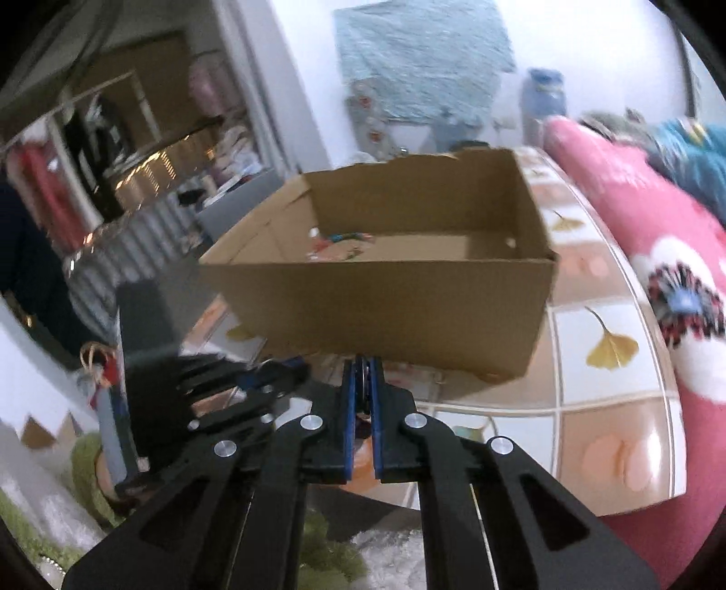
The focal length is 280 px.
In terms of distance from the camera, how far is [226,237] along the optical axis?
0.952 ft

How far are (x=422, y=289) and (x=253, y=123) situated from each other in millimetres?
2061

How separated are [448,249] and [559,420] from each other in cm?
24.8

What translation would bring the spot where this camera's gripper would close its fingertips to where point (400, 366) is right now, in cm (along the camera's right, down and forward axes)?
(3.4, 2.2, 10.6)

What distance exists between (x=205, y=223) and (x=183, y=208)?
1195 millimetres

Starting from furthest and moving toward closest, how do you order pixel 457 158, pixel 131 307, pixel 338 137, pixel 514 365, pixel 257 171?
pixel 338 137
pixel 257 171
pixel 457 158
pixel 514 365
pixel 131 307

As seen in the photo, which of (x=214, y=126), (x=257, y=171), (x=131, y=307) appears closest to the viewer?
(x=131, y=307)

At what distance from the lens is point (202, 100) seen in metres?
1.791

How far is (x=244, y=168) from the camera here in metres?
1.593

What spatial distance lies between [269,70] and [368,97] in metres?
0.764

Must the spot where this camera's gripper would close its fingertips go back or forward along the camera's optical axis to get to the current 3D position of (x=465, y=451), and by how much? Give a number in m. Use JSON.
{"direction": "back", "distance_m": 0.065}

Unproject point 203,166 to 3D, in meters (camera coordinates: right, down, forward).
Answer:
(-1.575, -1.339, 2.256)

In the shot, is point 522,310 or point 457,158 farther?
point 457,158

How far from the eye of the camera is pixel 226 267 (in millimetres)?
228

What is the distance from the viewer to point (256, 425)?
16.3cm

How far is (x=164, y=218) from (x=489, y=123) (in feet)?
9.479

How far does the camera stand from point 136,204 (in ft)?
5.791

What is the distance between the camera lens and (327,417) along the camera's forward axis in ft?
0.267

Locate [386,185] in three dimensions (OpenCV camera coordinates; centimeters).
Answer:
(3.7, -16.2, 37.3)

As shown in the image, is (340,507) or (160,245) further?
(160,245)

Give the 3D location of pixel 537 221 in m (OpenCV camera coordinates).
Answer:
(0.124, -0.054, 0.161)

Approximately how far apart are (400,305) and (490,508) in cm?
14.1

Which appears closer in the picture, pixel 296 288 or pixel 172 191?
pixel 296 288

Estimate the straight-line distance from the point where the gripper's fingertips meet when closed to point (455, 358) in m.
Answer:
0.105

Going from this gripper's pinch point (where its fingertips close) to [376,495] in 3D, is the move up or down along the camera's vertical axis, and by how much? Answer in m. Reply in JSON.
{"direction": "down", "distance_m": 0.103}

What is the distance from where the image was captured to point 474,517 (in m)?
0.040

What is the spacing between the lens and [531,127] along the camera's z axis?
4.922ft
